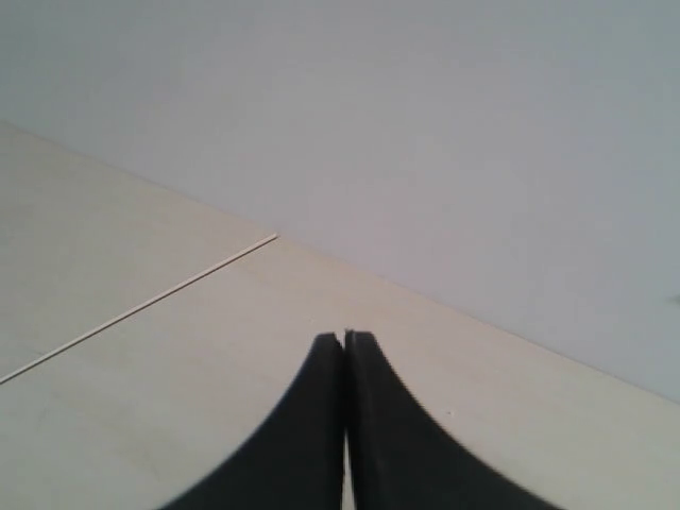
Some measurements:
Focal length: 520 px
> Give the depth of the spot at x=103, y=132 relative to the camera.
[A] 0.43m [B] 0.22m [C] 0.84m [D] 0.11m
C
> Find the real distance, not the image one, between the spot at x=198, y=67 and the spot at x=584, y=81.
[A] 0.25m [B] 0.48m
B
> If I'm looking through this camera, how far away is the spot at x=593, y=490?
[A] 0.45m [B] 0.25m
A
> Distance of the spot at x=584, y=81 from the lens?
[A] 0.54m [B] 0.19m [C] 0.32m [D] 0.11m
A
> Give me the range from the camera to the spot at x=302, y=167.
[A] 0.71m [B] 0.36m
A
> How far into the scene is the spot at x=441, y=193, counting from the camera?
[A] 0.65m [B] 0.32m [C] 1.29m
A
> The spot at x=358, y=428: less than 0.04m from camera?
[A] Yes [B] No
B
